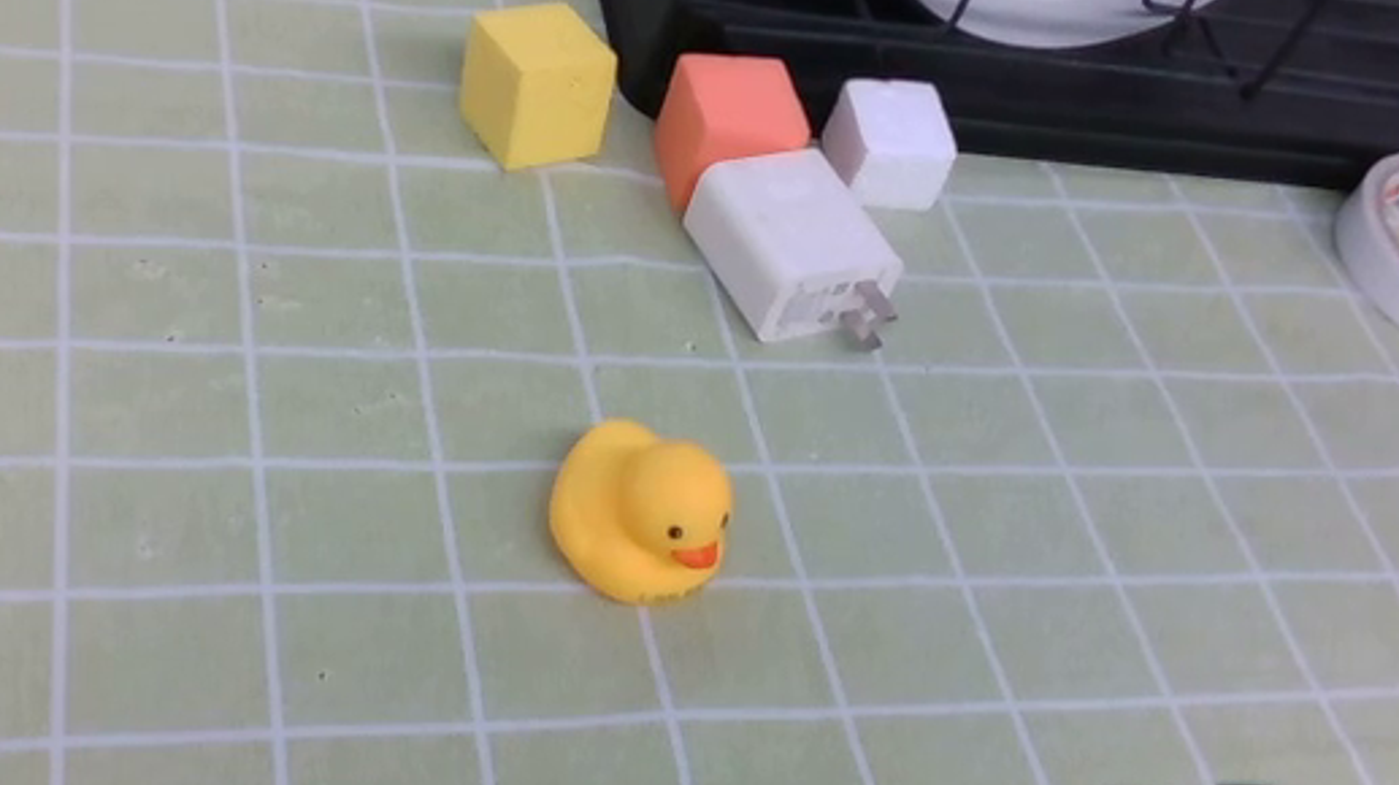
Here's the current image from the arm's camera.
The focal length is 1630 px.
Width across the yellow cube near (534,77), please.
roughly 48 mm
